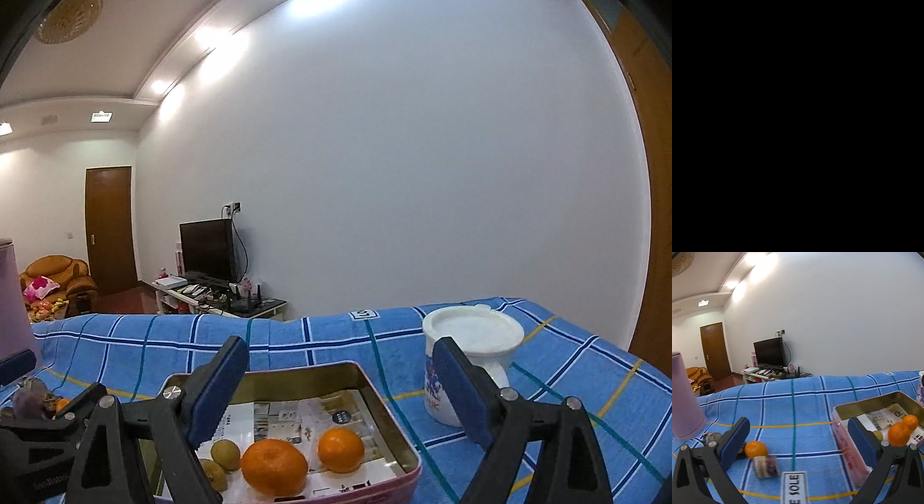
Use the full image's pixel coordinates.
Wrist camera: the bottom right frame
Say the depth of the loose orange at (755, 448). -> Approx. 15.8 centimetres.
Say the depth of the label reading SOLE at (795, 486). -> Approx. 11.2 centimetres.
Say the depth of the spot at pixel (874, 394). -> Approx. 26.0 centimetres.
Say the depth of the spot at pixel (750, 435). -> Approx. 22.1 centimetres.
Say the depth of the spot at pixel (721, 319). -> Approx. 328.4 centimetres.
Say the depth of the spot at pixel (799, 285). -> Approx. 123.4 centimetres.
